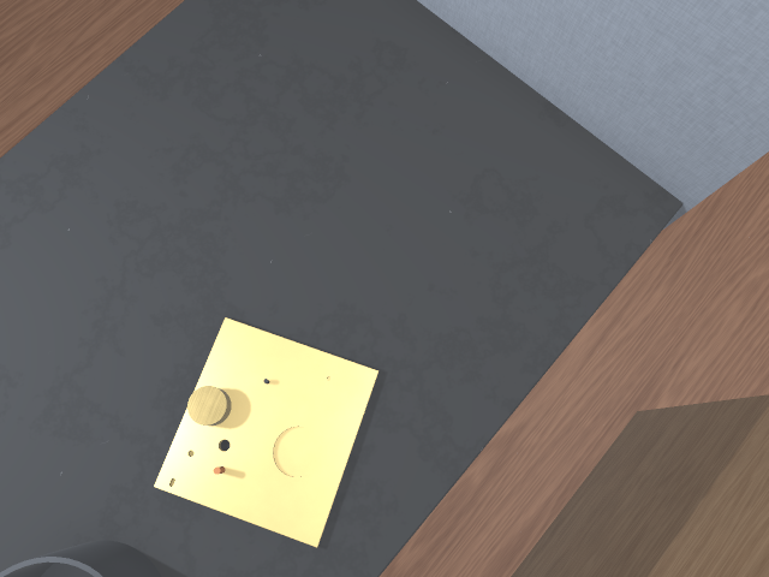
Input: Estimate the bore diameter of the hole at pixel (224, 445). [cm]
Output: 1.2
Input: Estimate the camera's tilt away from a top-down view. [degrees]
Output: 15
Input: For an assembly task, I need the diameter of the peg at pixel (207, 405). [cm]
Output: 4.0
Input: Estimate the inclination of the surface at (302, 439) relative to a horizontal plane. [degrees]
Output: 0
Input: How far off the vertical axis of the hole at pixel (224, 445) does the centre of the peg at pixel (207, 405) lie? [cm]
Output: 4.3
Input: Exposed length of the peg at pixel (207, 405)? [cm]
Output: 2.2
